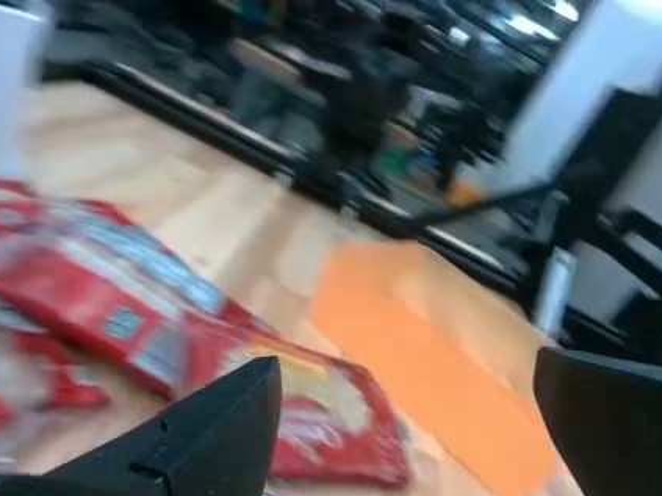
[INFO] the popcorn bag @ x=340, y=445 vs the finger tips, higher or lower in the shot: lower
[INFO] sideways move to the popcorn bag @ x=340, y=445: 2.3 centimeters left
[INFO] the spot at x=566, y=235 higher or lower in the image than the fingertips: higher
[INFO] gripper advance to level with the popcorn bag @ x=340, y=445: 18.0 centimeters
